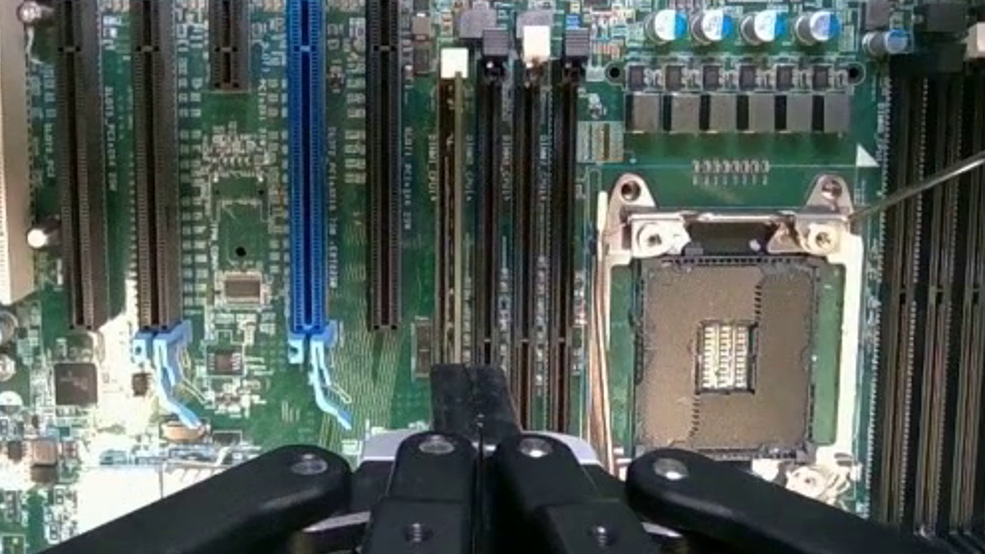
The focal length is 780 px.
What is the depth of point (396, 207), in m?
0.211
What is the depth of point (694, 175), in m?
0.214
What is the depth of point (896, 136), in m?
0.213
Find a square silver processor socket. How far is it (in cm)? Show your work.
Location: (737, 338)
Endpoints: (630, 328), (858, 328)
Size in pixels = 858 − 630 = 228 px
Actual size ≈ 6.5 cm
Distance from the camera = focal length × actual size ÷ size in pixels = 780 × 6.5 ÷ 228 = 22.2 cm
